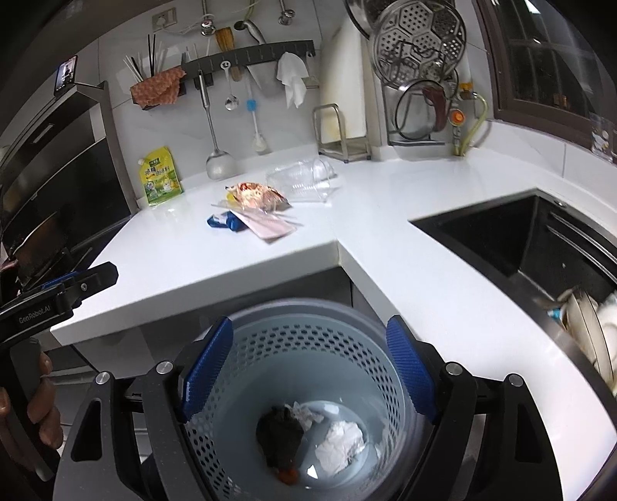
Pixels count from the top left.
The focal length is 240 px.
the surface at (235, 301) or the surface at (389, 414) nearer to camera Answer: The surface at (389, 414).
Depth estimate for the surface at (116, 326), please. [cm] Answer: 23.6 centimeters.
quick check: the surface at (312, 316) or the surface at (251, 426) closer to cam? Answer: The surface at (312, 316).
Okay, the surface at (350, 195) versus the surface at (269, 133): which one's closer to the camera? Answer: The surface at (350, 195).
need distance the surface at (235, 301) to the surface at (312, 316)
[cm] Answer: 9.7 centimeters.
